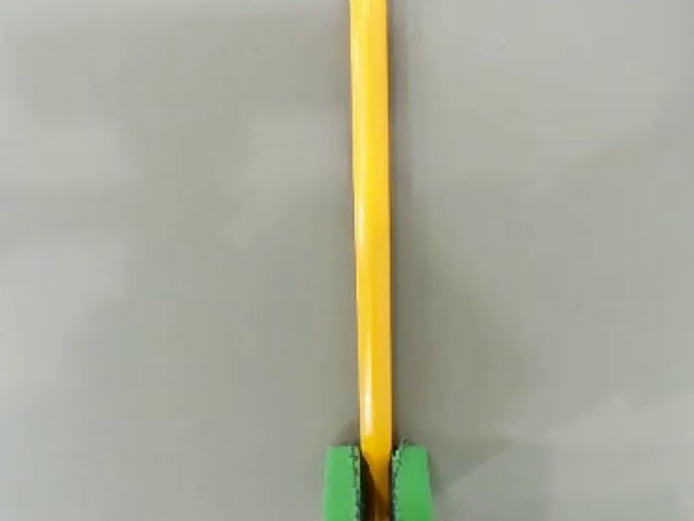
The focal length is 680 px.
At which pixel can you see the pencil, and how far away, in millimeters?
[372,225], 134 millimeters

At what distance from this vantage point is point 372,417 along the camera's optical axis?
0.145 metres

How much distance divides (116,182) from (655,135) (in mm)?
115

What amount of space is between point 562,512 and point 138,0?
0.158 meters

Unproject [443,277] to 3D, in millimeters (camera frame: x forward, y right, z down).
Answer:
(143, 20, 3)

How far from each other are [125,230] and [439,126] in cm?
6.9

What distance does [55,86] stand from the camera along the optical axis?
129mm

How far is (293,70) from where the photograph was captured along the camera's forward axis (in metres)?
0.129

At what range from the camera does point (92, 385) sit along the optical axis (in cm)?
15.0

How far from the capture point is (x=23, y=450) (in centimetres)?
15.6

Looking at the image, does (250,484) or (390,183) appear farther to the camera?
(250,484)

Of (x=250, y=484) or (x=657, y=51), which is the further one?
(x=250, y=484)

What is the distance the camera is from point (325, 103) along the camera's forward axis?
0.132 metres

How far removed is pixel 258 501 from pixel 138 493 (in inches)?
1.22

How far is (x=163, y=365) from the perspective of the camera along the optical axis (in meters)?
0.149

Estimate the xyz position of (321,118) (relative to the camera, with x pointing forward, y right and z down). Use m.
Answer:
(0.133, -0.005, -0.028)

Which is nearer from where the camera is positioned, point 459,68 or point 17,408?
point 459,68

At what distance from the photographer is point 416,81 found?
0.428 feet
